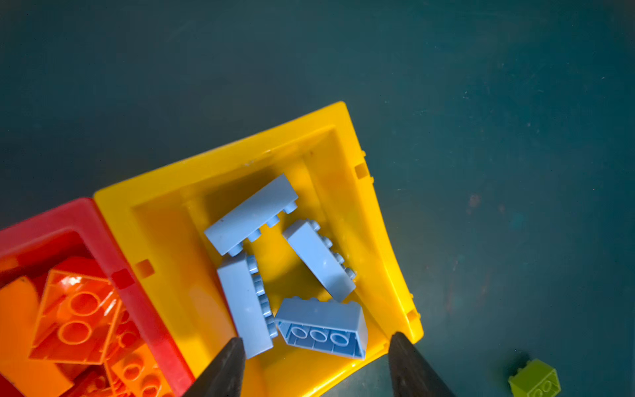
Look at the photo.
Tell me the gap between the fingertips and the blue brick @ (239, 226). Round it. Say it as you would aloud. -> eight centimetres
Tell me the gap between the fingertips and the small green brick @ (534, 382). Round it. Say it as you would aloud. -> thirty-four centimetres
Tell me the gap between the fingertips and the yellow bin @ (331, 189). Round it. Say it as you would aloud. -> nine centimetres
